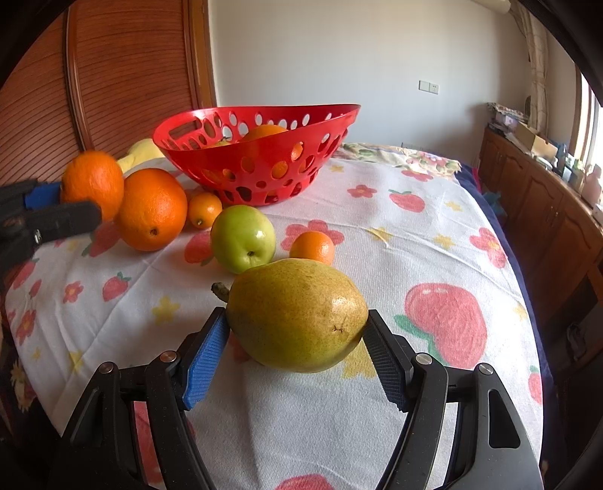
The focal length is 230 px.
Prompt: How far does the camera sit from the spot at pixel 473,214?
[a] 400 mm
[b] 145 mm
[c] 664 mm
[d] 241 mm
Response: [d] 241 mm

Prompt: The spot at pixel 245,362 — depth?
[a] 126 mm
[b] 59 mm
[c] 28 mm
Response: [a] 126 mm

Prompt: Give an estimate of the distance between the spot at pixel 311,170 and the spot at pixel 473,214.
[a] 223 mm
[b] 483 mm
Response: [a] 223 mm

